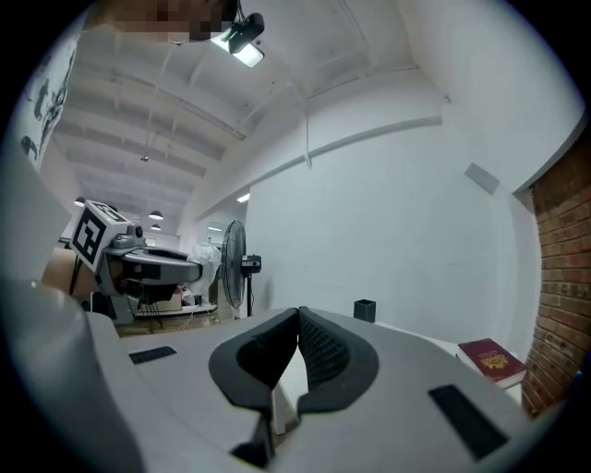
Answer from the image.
In terms of depth, which comes first from the camera: the surface at 227,152 or the surface at 295,129?
Answer: the surface at 295,129
Camera-to-surface at 255,126 range? Give it in meters.
Answer: about 2.53 metres
Answer this for the image: the surface at 244,150 closer to the camera than the surface at 316,293?
Answer: no
Depth estimate for the surface at 204,152, please. Give it in meters.
Answer: about 3.14 metres
From this vantage point, how far off is the surface at 379,236? Give it in meters.
Answer: about 0.96 metres
